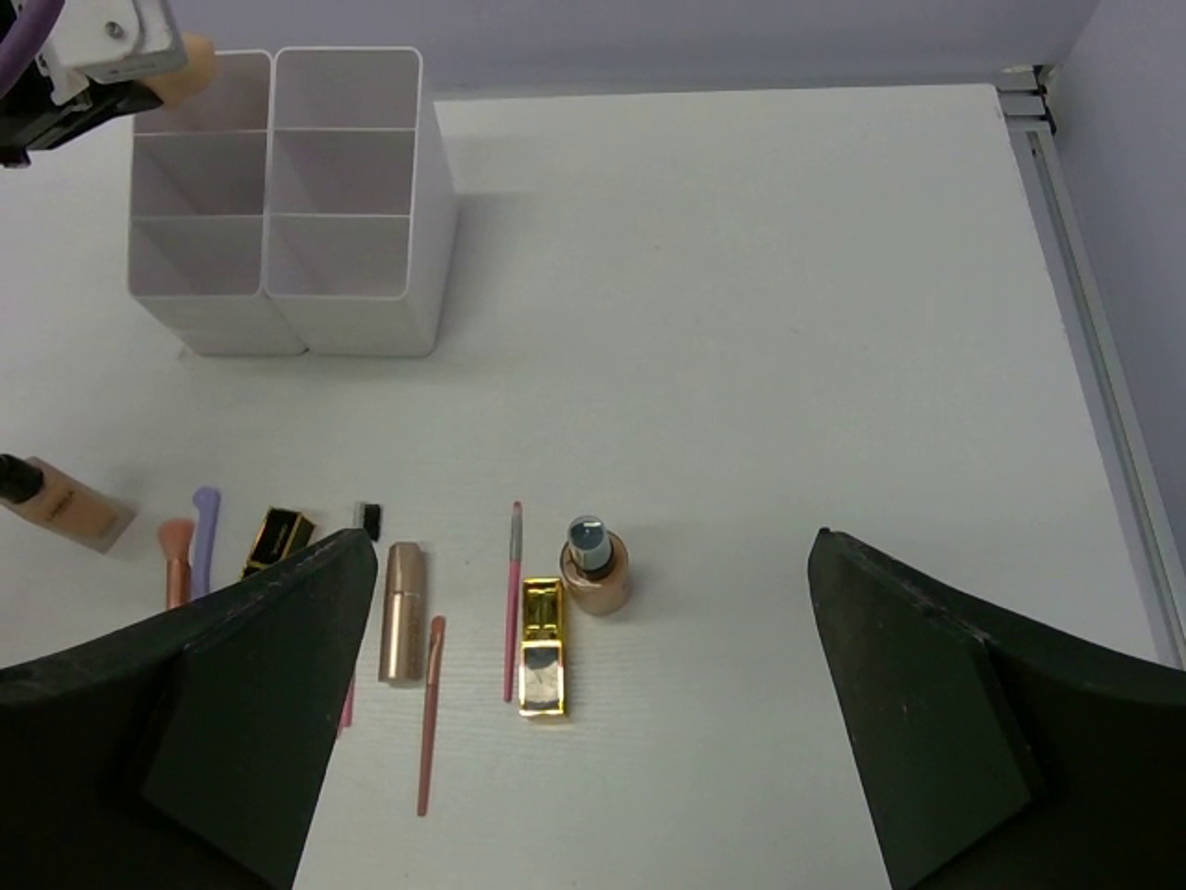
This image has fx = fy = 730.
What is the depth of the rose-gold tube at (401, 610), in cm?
41.5
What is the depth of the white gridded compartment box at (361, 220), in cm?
46.3
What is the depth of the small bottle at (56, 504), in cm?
41.9
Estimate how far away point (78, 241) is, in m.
0.584
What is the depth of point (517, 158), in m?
0.585
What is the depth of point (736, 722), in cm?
39.3
